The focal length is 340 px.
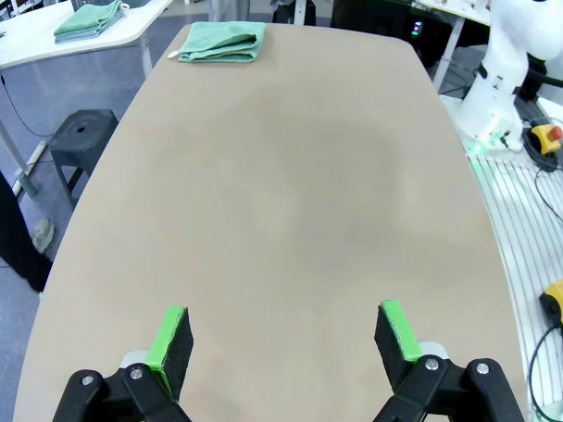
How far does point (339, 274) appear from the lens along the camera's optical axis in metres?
0.376

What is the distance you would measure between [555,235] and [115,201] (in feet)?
2.935

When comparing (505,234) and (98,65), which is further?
(98,65)

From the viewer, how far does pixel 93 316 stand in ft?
1.062

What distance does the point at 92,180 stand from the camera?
1.454 ft

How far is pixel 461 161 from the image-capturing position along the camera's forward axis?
0.510 m

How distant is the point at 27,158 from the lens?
5.425ft

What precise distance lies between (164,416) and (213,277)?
0.295m

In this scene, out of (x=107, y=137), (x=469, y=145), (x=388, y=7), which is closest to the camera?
(x=469, y=145)

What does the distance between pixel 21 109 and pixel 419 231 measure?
2.801 meters

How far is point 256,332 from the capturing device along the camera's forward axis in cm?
33.1

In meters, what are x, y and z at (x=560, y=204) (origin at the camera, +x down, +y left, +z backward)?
(-0.024, -0.734, -0.666)

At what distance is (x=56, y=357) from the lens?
29.0 centimetres

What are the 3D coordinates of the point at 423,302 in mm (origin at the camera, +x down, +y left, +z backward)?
(106, -166, -359)

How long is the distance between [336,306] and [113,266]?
0.264 metres

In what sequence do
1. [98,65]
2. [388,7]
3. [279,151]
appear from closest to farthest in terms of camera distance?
[279,151] → [388,7] → [98,65]

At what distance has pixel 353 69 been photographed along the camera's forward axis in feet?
2.139

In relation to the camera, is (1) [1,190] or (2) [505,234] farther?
(1) [1,190]

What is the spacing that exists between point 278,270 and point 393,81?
49.0 centimetres

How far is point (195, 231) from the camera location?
40.0cm

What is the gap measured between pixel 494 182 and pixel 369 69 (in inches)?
15.52

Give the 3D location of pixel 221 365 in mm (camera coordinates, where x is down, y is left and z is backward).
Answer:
(154, 60, -308)
